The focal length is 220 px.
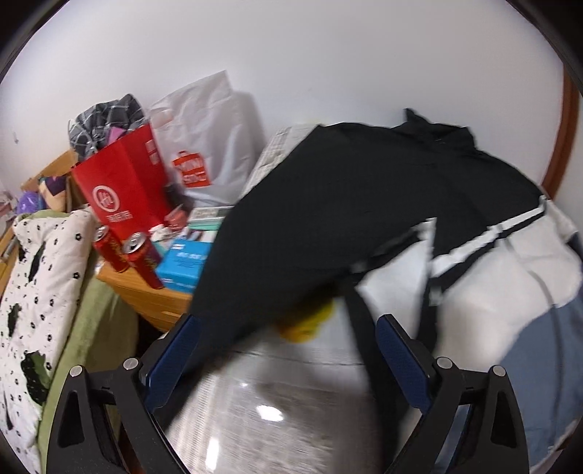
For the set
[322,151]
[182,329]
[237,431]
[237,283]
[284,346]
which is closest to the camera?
[182,329]

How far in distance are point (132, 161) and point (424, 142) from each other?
2.144 feet

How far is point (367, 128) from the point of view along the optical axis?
1.259ft

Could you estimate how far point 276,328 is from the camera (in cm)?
17.3

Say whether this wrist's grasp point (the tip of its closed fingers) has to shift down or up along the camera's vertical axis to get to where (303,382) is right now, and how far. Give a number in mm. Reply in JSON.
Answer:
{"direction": "down", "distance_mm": 58}

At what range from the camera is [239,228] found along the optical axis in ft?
0.805

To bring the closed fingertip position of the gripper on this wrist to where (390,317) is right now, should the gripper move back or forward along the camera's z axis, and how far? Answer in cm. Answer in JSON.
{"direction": "back", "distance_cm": 3.3}

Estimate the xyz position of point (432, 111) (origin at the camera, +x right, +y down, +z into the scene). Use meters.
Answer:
(0.352, -0.350, 0.387)

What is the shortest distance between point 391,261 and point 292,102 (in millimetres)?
462

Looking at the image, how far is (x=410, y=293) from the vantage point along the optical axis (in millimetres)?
155

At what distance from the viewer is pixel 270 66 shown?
1.262 ft

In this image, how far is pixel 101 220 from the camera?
1.494 feet

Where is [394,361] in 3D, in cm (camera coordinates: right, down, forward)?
(4.6, 4.7, 8.2)

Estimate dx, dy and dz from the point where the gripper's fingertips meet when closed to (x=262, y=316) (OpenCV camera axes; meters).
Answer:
(-0.019, 0.010, 0.025)

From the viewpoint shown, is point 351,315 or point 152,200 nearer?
point 351,315

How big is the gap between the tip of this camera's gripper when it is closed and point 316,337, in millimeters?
53

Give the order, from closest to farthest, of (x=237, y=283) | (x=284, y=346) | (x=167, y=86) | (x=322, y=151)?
(x=284, y=346), (x=237, y=283), (x=322, y=151), (x=167, y=86)

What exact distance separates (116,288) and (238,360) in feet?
1.763

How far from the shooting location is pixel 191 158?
44.5cm

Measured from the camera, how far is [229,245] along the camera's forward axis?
0.231 m

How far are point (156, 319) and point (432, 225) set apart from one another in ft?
2.387

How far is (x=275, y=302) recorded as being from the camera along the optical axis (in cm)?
15.9

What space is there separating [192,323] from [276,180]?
0.230 m

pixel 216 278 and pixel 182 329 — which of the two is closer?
pixel 182 329

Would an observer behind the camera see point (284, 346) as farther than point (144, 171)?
No

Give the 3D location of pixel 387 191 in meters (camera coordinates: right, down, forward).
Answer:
(0.114, -0.073, 0.241)

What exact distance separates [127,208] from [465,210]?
68.3 cm
